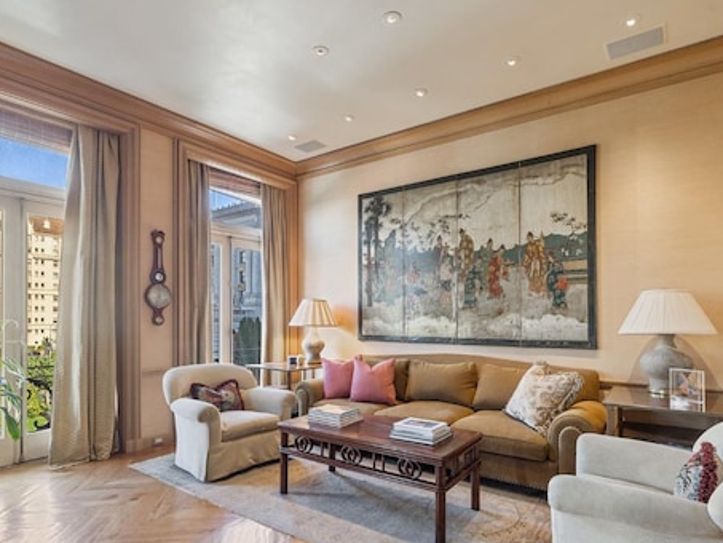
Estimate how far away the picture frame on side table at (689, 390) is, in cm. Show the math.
Opposite edges: (686, 368), (686, 410)
Actual size ≈ 27.0 cm
Size in pixels = 410 - 368 = 42 px
Focal length ≈ 460 px
Depth = focal length × actual size / size in pixels = 460 × 27.0 / 42 = 295.7 cm
